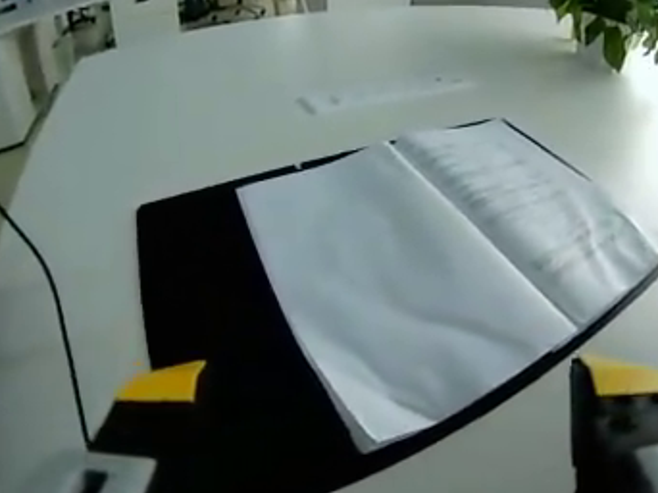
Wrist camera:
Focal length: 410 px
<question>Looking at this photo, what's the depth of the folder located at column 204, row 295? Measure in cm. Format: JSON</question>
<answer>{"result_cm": 32.1}</answer>
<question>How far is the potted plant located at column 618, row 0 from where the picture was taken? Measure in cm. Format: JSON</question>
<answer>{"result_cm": 57.2}</answer>
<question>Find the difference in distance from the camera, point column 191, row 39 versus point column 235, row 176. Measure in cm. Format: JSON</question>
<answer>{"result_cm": 40.9}</answer>
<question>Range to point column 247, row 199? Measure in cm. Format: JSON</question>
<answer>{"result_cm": 40.6}</answer>
